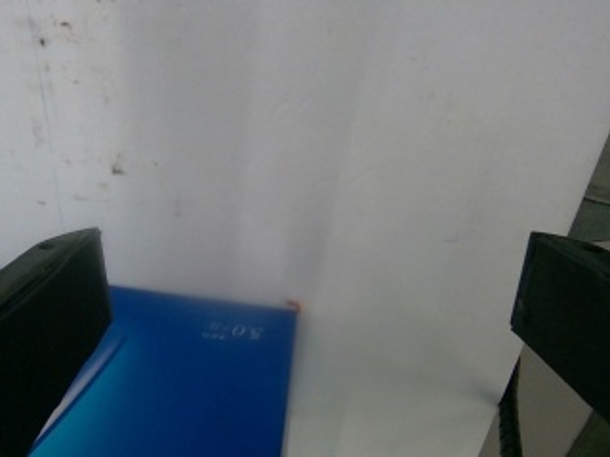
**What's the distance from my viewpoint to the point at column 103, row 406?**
18.3 cm

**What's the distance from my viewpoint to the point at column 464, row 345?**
27.0 cm

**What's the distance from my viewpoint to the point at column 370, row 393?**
28.9 cm

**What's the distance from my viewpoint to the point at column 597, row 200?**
34.4 cm

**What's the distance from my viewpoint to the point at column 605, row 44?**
20.1 cm

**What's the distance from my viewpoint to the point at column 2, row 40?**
20.6 cm

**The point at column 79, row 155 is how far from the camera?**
23.0 cm

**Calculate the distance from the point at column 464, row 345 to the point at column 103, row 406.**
21.2 cm

